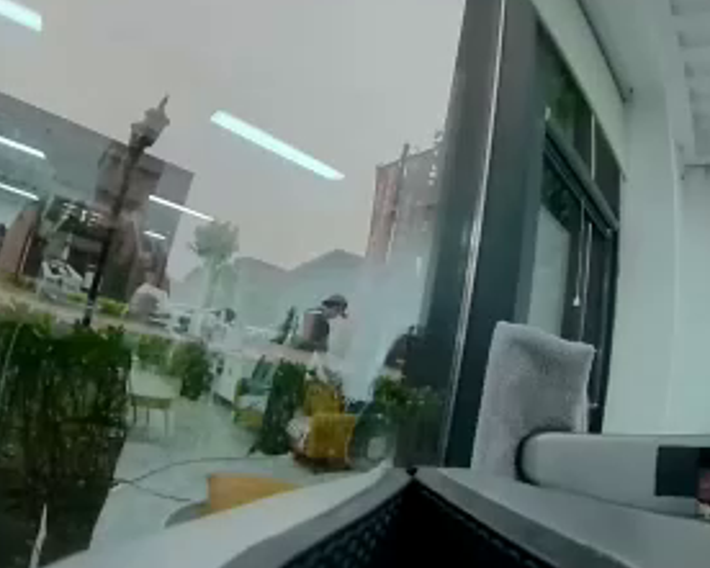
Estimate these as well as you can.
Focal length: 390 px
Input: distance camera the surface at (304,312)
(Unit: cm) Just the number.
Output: 79.6
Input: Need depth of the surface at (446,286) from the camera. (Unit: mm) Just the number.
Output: 910
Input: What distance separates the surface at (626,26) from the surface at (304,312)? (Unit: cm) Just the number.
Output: 167.5
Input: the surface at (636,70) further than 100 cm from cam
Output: yes
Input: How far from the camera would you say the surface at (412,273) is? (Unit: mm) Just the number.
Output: 952
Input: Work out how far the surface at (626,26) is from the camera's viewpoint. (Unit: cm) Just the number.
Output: 118.3
